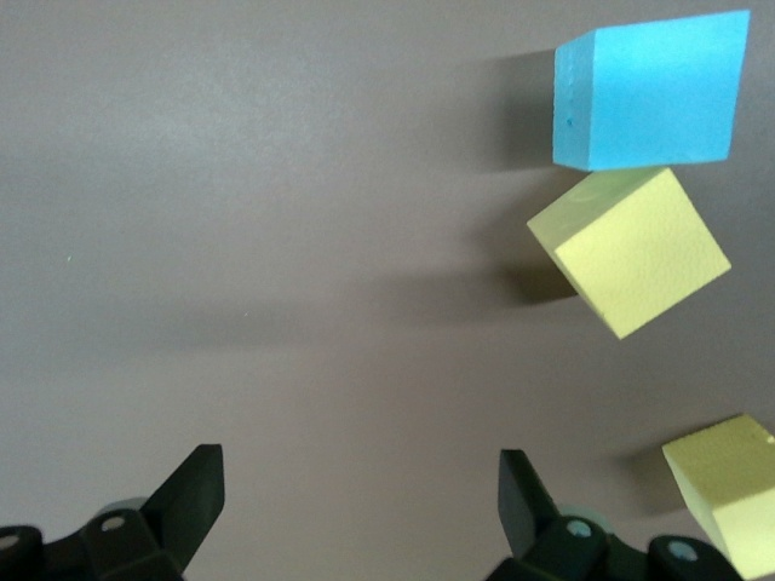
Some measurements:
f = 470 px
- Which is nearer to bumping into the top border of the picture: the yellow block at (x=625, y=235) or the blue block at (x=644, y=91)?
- The blue block
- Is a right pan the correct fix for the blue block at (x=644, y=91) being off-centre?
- Yes
